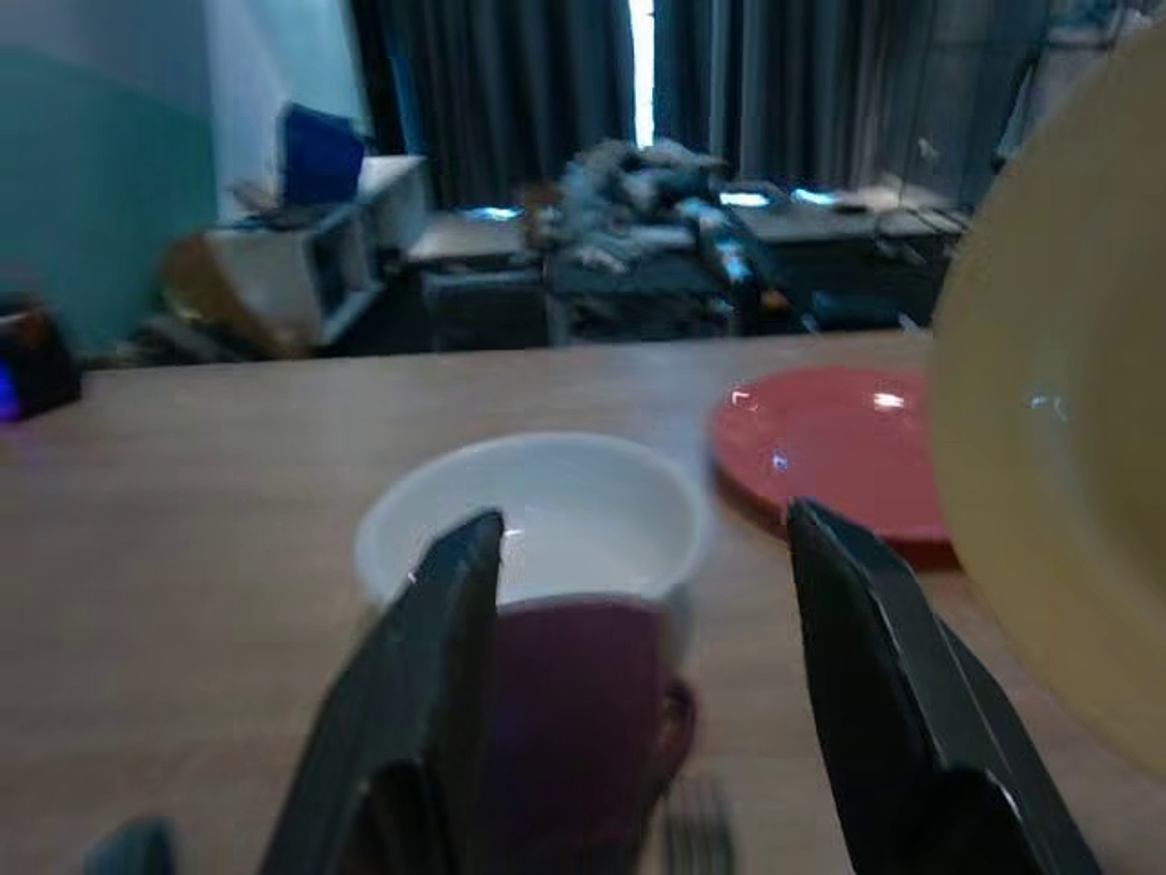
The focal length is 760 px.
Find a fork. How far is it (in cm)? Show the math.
Pixel: (698, 837)
Opposite edges: (664, 826), (729, 826)
Size in pixels = 729 - 664 = 65 px
Real size ≈ 2.2 cm
Distance = focal length · real size / size in pixels = 760 · 2.2 / 65 = 25.7 cm
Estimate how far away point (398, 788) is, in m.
0.068
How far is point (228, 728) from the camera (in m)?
0.306
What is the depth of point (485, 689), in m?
0.091
